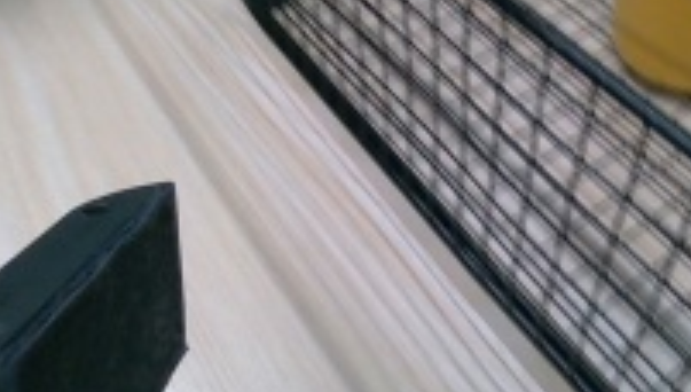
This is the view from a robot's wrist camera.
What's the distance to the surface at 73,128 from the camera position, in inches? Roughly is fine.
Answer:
11 inches
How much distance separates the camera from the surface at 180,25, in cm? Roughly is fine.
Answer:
32 centimeters
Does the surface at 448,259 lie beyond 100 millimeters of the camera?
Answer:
yep
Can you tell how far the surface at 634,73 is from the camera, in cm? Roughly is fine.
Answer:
27 centimeters
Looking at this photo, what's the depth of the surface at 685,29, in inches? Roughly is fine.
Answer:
9 inches
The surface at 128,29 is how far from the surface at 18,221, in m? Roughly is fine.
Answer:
0.10 meters
